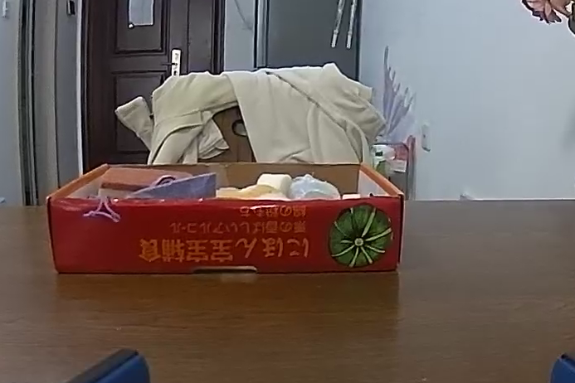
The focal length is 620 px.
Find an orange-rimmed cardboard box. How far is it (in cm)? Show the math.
Position in the image: (99, 235)
Opposite edges: (48, 219), (402, 217)
Size in the image = sqrt((402 - 48)^2 + (219 - 217)^2) = 354 px
True size ≈ 31.9 cm
Depth = focal length * true size / size in the image = 620 * 31.9 / 354 = 55.9 cm
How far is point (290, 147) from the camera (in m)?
1.334
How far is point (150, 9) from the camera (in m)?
4.490
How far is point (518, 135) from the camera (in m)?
1.427
